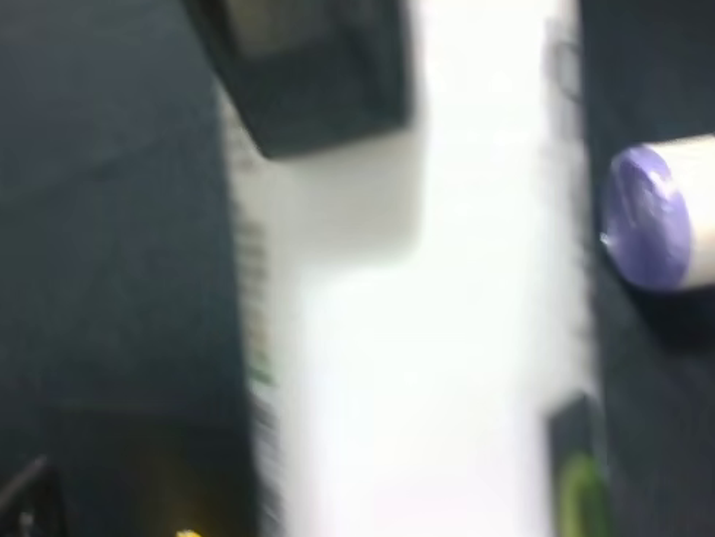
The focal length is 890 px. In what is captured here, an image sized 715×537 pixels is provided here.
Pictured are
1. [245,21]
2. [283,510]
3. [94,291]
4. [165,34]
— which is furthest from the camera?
[165,34]

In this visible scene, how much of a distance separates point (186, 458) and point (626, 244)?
0.215 meters

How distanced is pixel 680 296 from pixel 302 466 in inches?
13.30

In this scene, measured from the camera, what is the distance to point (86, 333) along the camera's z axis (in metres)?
0.405

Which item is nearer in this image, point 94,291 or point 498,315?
point 498,315

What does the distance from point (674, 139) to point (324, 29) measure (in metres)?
0.403

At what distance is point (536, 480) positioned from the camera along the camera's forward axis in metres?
0.125

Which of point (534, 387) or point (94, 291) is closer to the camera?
point (534, 387)

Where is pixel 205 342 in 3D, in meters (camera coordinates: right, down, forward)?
(-0.069, 0.033, 0.406)

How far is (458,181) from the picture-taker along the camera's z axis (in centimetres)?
11.5

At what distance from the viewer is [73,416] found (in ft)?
1.275

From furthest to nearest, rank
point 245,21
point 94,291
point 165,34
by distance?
point 165,34 > point 94,291 > point 245,21

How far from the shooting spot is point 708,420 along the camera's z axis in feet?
1.310

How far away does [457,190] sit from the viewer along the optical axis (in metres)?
0.115

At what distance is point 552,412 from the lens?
12.5 cm

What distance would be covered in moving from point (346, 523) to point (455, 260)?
0.133 ft

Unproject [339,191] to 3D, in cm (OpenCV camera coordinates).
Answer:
(-0.2, -1.0, 11.4)

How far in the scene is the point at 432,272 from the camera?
116 millimetres

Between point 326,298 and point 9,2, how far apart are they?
43.2 centimetres

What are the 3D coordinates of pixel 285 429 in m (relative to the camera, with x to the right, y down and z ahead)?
(-0.010, 0.023, 0.128)

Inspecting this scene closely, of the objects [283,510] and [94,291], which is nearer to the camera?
[283,510]

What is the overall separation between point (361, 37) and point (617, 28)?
430mm

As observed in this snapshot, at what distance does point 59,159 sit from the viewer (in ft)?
1.451
